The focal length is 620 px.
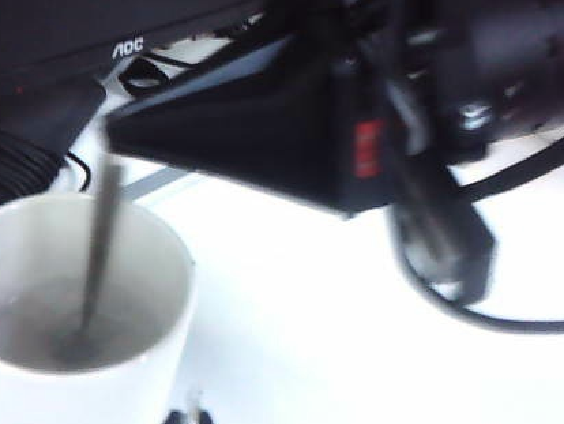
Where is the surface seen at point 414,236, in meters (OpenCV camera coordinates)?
(0.034, 0.006, 0.160)

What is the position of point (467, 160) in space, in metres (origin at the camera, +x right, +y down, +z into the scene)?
(0.051, -0.014, 0.171)

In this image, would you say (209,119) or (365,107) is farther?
(209,119)

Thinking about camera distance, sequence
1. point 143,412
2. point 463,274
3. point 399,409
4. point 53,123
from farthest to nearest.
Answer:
point 53,123
point 399,409
point 143,412
point 463,274

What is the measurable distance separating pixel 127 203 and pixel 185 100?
0.066 m

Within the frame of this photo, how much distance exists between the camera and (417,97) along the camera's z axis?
6.64 inches

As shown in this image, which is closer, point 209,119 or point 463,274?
point 463,274

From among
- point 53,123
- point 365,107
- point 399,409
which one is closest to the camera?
point 365,107

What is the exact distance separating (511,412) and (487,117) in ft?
0.792

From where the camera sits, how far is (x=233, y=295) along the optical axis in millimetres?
374

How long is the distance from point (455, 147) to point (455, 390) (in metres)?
0.236

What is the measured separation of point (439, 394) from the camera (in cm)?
35.9

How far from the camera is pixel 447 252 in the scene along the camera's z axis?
0.147m

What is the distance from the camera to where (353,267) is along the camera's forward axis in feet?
1.361

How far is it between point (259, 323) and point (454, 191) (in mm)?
224

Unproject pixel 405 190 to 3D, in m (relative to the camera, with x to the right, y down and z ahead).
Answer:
(0.033, -0.006, 0.166)

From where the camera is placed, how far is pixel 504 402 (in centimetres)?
36.6

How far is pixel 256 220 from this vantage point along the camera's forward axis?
0.426 metres

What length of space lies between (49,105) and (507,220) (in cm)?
35.1

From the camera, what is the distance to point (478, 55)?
0.566ft

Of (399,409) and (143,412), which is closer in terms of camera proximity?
(143,412)

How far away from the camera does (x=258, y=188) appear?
0.197 metres

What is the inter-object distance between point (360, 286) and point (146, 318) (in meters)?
0.189
